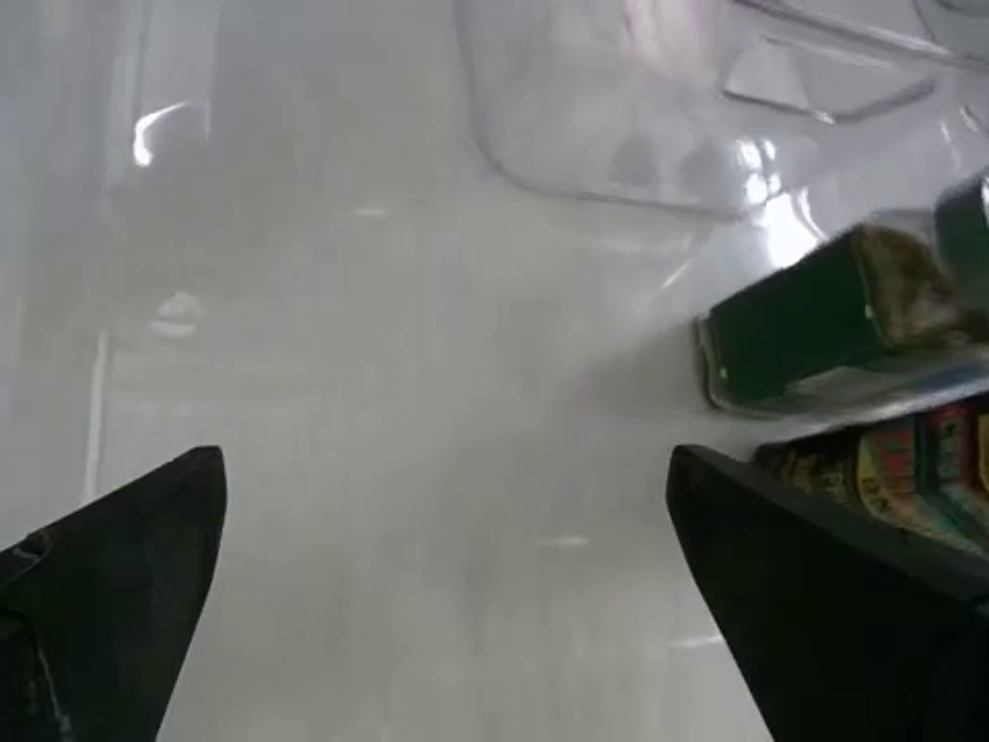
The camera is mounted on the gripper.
To line up with the yellow-lidded jar at (952, 475), the gripper must shift right.
The camera is separated from the yellow-lidded jar at (952, 475) by 18.2 centimeters.
